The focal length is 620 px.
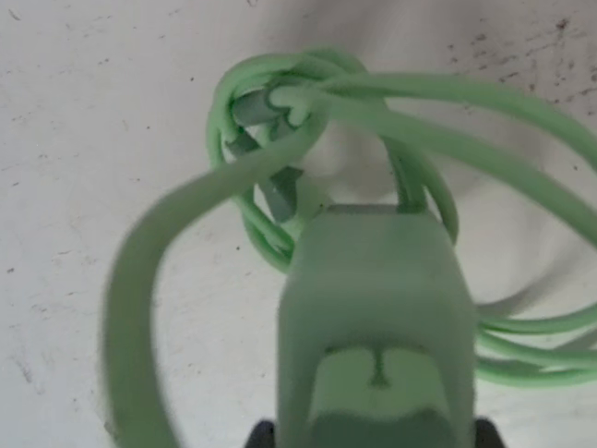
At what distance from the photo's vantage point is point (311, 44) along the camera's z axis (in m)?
0.166

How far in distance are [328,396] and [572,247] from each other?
0.108 meters

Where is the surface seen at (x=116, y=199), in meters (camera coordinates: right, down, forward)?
(-0.050, -0.008, 0.186)

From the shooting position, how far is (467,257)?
16.8cm

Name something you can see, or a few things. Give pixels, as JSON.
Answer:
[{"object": "pale green charger plug", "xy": [374, 299]}]

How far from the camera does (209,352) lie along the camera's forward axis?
0.188 meters

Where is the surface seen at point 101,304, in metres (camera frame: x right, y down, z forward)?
(-0.055, 0.019, 0.193)

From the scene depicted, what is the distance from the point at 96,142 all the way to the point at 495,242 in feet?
0.376

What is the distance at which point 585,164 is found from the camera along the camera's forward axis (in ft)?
0.513

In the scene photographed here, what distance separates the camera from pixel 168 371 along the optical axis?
19.1 centimetres

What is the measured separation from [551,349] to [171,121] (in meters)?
0.118

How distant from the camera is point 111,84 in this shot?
18.1cm

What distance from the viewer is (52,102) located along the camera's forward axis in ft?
0.608

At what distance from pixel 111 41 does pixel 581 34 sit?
13.0cm

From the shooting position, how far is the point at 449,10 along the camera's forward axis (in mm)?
157
